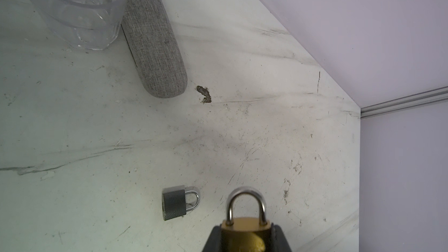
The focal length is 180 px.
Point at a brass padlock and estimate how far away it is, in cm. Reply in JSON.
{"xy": [245, 232], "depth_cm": 7.4}
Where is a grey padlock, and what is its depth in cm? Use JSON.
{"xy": [175, 208], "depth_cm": 24.1}
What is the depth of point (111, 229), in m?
0.209
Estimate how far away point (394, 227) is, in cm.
55.3
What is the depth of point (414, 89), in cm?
58.9
